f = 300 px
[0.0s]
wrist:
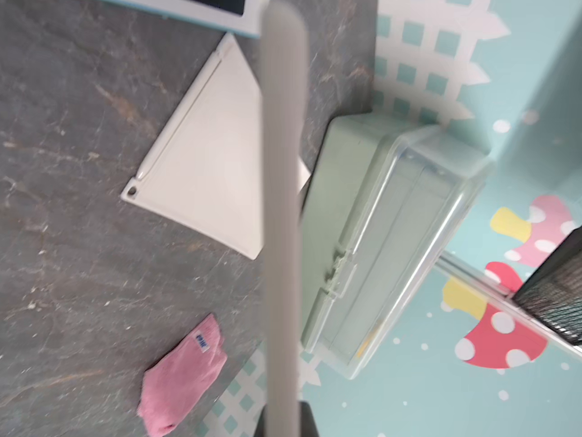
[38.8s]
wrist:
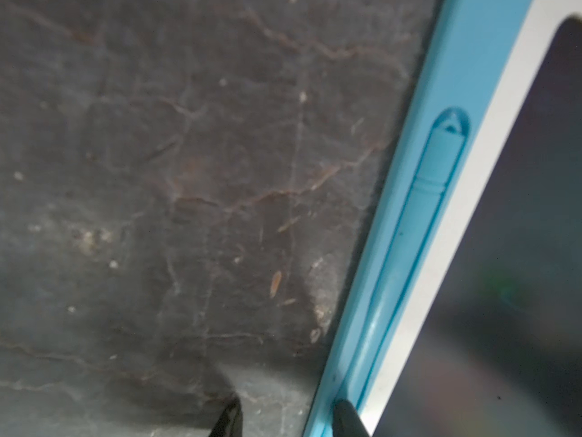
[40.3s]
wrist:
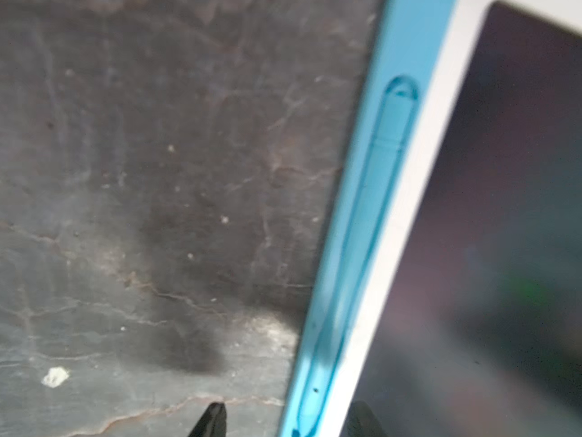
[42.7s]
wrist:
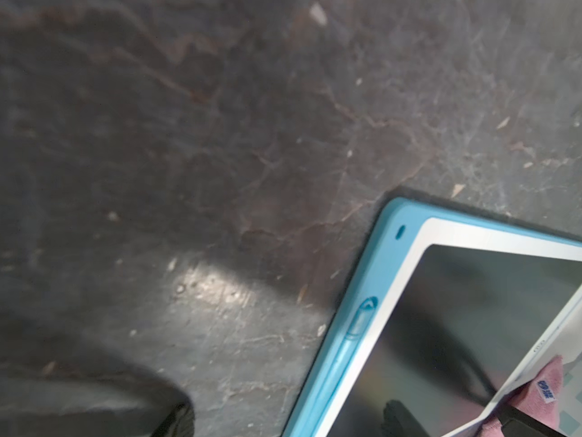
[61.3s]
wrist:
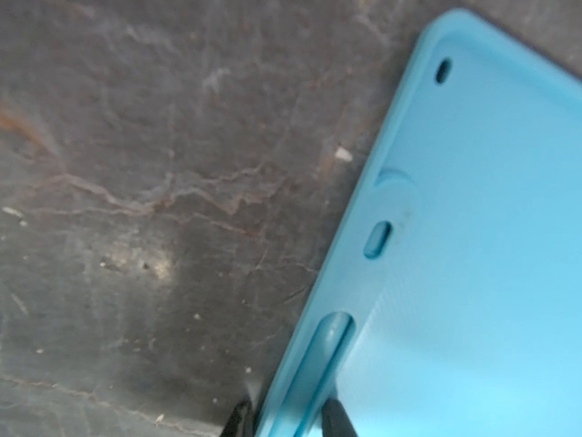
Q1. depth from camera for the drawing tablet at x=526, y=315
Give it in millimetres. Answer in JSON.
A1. {"answer_mm": 85}

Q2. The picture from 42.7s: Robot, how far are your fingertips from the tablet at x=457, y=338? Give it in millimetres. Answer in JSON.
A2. {"answer_mm": 95}

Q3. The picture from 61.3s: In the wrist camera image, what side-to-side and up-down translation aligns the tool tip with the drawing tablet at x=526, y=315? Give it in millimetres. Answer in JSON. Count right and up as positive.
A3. {"right_mm": 69, "up_mm": 35}

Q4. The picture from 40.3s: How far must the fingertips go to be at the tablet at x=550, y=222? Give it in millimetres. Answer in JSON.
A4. {"answer_mm": 108}

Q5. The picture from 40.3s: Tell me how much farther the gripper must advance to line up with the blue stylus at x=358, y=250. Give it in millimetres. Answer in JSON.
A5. {"answer_mm": 23}

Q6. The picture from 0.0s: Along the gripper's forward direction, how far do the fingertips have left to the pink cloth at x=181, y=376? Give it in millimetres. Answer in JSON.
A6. {"answer_mm": 250}

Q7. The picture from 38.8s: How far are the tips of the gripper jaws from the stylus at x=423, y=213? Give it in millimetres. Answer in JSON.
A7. {"answer_mm": 72}

